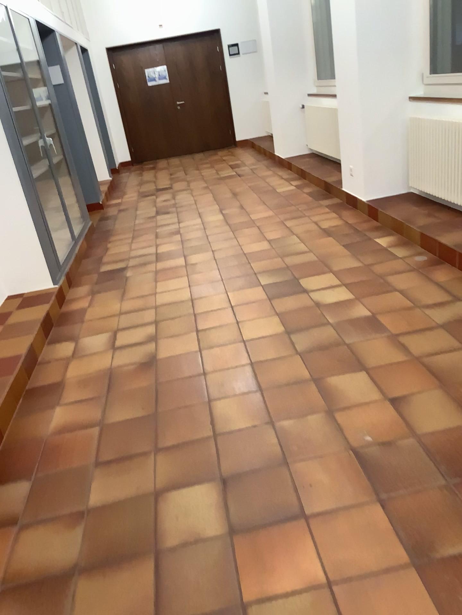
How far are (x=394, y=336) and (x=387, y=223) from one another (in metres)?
1.87

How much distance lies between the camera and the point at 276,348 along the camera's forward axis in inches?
107

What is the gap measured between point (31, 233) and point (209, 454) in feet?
8.10

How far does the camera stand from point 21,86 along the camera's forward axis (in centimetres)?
375

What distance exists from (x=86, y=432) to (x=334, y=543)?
3.98ft

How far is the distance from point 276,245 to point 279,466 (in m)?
2.61

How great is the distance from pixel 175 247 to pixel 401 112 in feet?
7.53

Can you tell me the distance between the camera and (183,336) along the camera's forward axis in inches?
119

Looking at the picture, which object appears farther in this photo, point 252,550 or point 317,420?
point 317,420

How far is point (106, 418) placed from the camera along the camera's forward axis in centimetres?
237

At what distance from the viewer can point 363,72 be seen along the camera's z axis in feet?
14.2

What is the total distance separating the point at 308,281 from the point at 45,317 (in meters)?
1.78

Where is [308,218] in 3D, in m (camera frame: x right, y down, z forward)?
(0.73, -0.77, 4.80)

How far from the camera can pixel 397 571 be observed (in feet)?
4.74

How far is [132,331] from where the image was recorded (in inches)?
125

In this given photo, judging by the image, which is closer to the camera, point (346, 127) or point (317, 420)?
point (317, 420)

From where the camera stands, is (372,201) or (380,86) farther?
(372,201)

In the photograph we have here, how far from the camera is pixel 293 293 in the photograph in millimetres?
3322

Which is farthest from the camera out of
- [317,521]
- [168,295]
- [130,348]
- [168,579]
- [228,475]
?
[168,295]

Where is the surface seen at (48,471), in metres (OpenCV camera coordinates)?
(-0.74, 0.69, 2.09)

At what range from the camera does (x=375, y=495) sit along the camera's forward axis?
1.71m

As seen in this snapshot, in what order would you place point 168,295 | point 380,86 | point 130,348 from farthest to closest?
point 380,86 → point 168,295 → point 130,348

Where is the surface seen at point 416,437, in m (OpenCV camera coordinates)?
(0.70, 0.51, 1.92)
